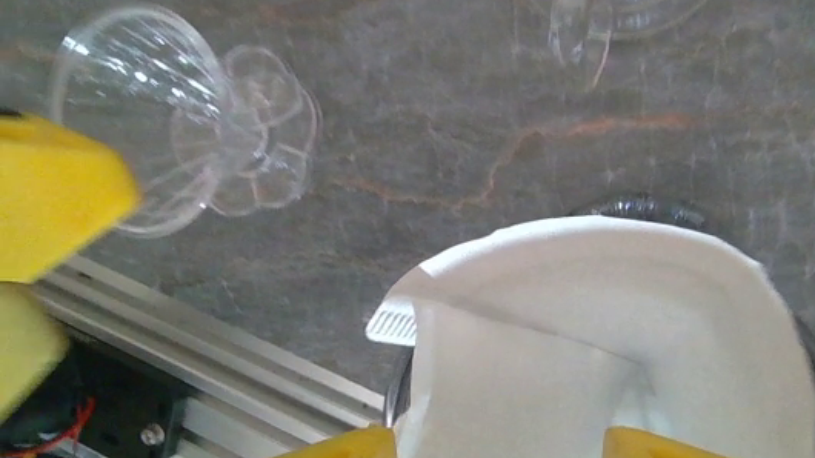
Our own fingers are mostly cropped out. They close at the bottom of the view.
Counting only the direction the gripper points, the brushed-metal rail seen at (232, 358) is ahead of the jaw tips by 9.0 in.
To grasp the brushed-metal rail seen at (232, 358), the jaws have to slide left.
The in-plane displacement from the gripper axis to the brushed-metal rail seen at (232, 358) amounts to 6.5 in left and 6.3 in down.
